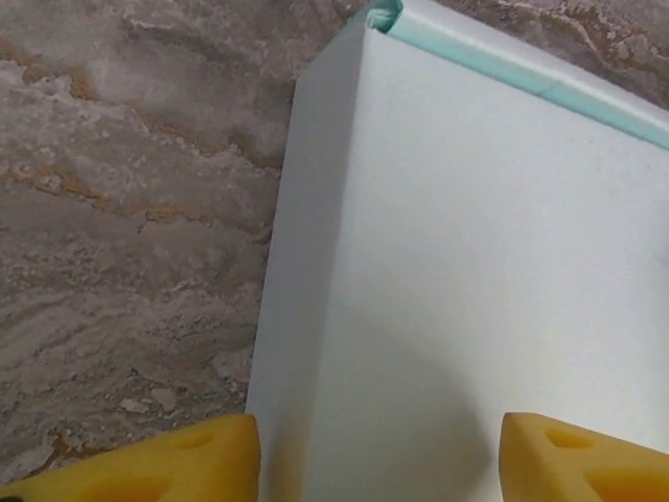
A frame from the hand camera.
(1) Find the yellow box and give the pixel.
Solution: Yellow box not found.
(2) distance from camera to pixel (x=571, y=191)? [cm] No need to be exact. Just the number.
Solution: 11
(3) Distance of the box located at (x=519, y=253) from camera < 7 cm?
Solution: No.
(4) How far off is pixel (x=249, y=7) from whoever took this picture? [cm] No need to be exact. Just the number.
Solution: 12
